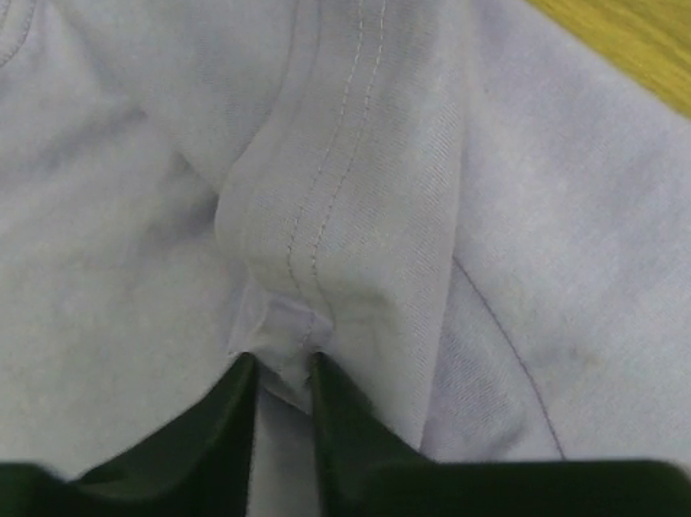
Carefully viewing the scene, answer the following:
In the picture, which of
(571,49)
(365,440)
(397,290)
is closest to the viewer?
(365,440)

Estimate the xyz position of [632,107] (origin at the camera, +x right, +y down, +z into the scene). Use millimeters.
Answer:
(70, -37, 146)

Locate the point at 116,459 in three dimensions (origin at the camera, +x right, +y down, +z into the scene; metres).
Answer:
(-0.033, 0.029, 0.079)

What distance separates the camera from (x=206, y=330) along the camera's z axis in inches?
6.03

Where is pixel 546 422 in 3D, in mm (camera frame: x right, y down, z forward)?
(49, 40, 140)

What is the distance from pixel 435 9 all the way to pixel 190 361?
0.108 m

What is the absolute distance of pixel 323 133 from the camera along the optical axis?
14.1 centimetres

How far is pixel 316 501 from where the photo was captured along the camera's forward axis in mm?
146

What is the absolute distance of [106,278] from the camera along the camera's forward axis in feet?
0.522

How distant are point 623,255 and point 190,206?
11.1cm

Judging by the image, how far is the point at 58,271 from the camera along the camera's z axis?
6.35 inches

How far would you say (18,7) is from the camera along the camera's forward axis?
0.169 m

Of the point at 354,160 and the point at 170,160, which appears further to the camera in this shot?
the point at 170,160

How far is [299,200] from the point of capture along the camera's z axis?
0.136m

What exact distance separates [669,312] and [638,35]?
0.070 m

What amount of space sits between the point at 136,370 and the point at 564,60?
14.0 cm

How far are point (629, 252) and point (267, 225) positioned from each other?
0.086 metres

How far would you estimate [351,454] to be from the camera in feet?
0.267

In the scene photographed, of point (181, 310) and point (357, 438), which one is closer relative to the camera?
point (357, 438)

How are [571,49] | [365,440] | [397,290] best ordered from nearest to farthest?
[365,440] < [397,290] < [571,49]

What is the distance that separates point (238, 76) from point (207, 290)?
0.189 feet

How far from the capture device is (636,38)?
0.151 m
